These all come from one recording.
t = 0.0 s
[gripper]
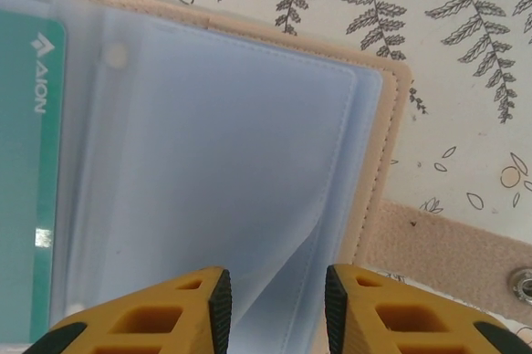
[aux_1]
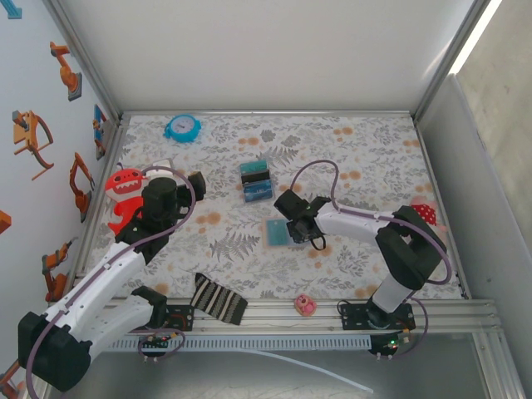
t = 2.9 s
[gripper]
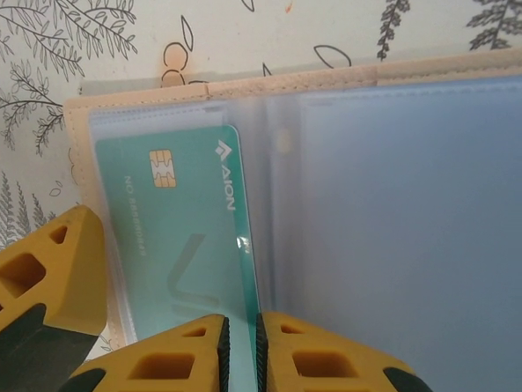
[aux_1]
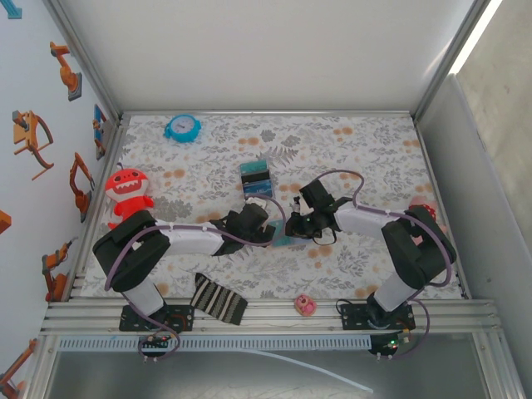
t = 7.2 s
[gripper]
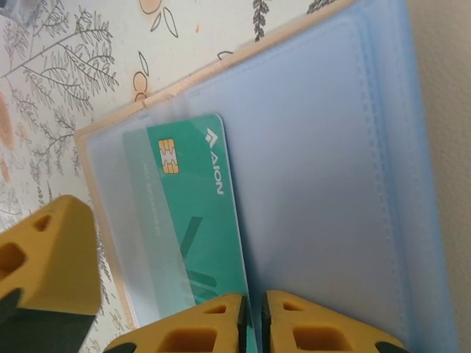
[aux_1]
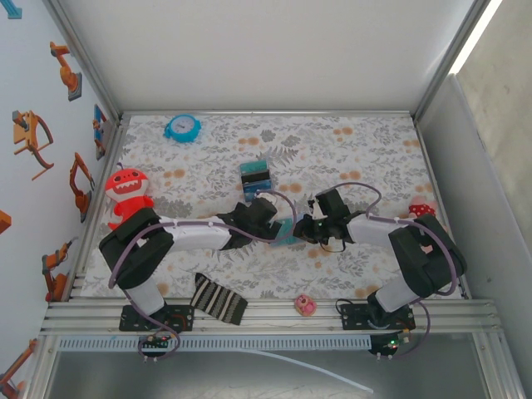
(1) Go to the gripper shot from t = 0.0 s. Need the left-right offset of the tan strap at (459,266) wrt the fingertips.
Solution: right by 6 centimeters
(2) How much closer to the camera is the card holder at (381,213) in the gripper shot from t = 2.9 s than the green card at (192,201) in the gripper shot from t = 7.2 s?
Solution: 3 centimeters
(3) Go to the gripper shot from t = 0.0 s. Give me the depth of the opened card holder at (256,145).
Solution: 10 centimeters
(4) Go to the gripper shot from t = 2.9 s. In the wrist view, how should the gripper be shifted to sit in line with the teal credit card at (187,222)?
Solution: left by 2 centimeters, up by 2 centimeters
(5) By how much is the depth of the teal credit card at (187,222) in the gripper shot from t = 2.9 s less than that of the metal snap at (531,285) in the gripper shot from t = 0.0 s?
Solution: 2 centimeters
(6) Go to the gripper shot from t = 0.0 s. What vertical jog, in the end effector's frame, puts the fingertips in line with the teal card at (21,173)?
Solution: up by 3 centimeters
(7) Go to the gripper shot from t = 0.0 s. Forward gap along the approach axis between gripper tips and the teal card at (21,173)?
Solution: 1 centimeter
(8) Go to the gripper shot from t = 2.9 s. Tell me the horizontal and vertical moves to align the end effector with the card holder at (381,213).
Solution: right by 3 centimeters, up by 4 centimeters
